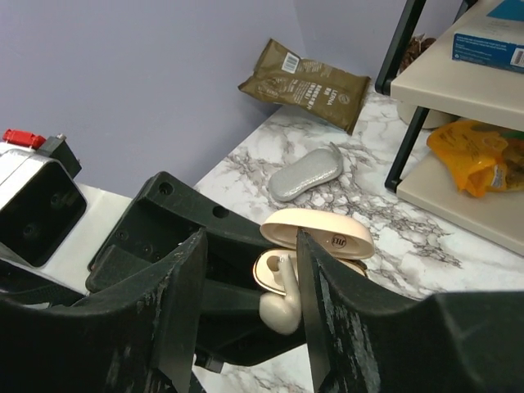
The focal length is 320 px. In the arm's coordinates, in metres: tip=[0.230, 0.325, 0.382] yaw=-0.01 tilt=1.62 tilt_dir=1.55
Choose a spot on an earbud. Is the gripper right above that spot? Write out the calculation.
Earbud: pixel (281, 311)
Going straight down, the gripper lands at: (262, 258)
Gap right in the image ≈ 0.006 m
Gap up in the image ≈ -0.027 m
Image right, in the arm's axes = (cos(yaw), sin(yaw)) = (cos(-0.01), sin(-0.01)) = (1.000, -0.010)
Image up, in the arm's axes = (-sin(yaw), cos(yaw)) = (0.010, 1.000)
Move = gap right * image right + gap up * image up = 0.006 * (1.000, -0.010) + (-0.027) * (0.010, 1.000) = (0.006, -0.027) m
Goal = tip + move = (0.230, 0.325) + (0.006, -0.027) = (0.236, 0.298) m
Length of the move = sqrt(0.006^2 + (-0.027)^2) = 0.028 m
Lined up (within 0.02 m)? 0.028 >= 0.02, so no
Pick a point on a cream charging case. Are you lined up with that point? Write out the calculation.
Cream charging case: pixel (345, 237)
Going straight down, the gripper lands at: (262, 258)
Gap right in the image ≈ 0.041 m
Gap up in the image ≈ -0.002 m
Image right, in the arm's axes = (cos(yaw), sin(yaw)) = (cos(-0.01), sin(-0.01)) = (1.000, -0.010)
Image up, in the arm's axes = (-sin(yaw), cos(yaw)) = (0.010, 1.000)
Move = gap right * image right + gap up * image up = 0.041 * (1.000, -0.010) + (-0.002) * (0.010, 1.000) = (0.041, -0.002) m
Goal = tip + move = (0.230, 0.325) + (0.041, -0.002) = (0.271, 0.323) m
Length of the move = sqrt(0.041^2 + (-0.002)^2) = 0.041 m
Lined up (within 0.02 m)? 0.041 >= 0.02, so no
